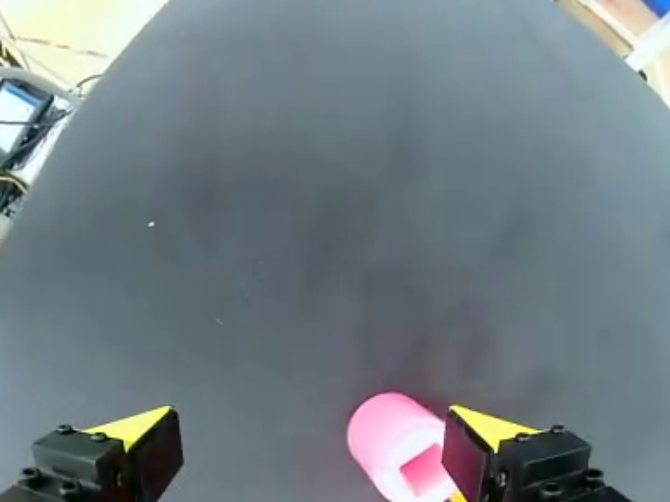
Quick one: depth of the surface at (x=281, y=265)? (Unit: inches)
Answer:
6.6 in.
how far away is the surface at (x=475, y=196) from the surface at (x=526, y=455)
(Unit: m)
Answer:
0.150 m.
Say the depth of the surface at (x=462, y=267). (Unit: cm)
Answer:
17.8 cm.
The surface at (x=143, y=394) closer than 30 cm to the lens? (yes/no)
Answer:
Yes.
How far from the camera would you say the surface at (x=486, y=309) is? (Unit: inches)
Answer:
6.9 in.
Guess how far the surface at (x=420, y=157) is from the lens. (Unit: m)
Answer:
0.187 m.
